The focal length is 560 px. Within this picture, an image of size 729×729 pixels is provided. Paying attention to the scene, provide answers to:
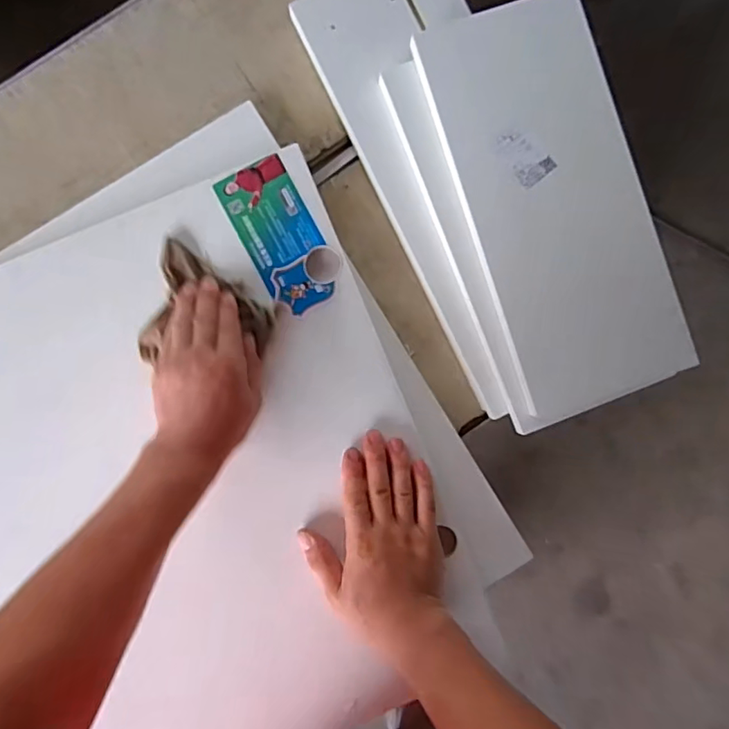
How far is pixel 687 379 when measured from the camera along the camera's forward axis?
142.3 cm

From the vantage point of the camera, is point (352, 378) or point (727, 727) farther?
point (727, 727)

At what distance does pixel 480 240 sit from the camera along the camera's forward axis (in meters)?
0.519

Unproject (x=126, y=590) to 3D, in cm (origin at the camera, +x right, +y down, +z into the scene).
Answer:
(-16.5, 15.6, 38.5)

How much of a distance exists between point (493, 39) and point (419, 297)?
249 mm

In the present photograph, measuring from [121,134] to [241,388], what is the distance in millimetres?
315

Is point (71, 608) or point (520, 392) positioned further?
point (520, 392)

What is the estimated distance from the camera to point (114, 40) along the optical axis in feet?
1.895

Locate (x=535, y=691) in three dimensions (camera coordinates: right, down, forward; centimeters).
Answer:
(41.9, 80.2, 139.4)

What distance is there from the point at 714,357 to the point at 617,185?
1.092m

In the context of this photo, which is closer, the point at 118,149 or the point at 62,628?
the point at 62,628

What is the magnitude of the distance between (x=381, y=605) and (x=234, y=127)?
1.569 feet

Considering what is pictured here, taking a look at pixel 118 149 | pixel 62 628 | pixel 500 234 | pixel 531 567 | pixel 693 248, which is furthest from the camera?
pixel 531 567

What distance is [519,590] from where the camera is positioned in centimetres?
144.1

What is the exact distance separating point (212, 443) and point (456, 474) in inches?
9.39

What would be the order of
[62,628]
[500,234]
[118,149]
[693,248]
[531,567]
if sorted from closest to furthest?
1. [62,628]
2. [500,234]
3. [118,149]
4. [693,248]
5. [531,567]

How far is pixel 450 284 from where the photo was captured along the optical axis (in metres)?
0.540

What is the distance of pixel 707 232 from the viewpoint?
157.4 centimetres

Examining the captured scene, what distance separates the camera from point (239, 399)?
0.486m

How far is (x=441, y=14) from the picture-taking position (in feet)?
1.734

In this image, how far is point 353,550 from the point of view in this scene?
0.505 meters

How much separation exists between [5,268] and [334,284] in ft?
1.091

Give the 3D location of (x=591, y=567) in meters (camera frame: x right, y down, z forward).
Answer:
(0.557, 0.498, 1.392)
